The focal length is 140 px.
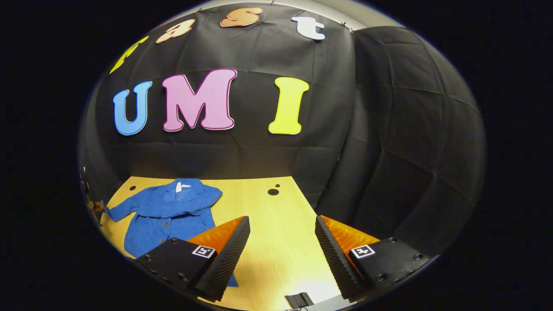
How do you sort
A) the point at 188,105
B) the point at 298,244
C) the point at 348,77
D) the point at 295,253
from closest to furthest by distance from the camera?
the point at 295,253, the point at 298,244, the point at 188,105, the point at 348,77

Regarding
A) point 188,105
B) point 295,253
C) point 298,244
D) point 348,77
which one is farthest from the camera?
point 348,77

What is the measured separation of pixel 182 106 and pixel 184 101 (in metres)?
0.029

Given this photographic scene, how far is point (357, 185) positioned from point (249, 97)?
740 mm

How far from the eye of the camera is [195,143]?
568mm

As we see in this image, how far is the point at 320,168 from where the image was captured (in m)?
0.825

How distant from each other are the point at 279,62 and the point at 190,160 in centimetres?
68.9

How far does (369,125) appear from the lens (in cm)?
57.6

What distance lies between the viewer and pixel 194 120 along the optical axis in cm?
50.8

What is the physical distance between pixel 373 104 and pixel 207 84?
2.602 feet

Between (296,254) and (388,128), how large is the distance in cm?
68.7

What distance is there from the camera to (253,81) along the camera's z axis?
0.493 metres

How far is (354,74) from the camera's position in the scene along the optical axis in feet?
1.830

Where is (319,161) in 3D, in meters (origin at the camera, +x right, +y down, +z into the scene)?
(0.253, 0.020, 0.794)

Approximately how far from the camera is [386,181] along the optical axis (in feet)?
1.594

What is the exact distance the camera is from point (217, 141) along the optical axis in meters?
0.591

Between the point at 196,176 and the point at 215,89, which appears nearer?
the point at 215,89

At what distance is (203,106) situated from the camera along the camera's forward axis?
0.488 metres

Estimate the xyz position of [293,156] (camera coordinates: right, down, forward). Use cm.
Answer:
(8.6, -1.6, 73.3)

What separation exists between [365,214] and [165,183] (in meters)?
1.121

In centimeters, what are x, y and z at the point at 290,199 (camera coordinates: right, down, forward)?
(6.1, 21.0, 59.5)

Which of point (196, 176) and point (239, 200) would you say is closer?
point (239, 200)
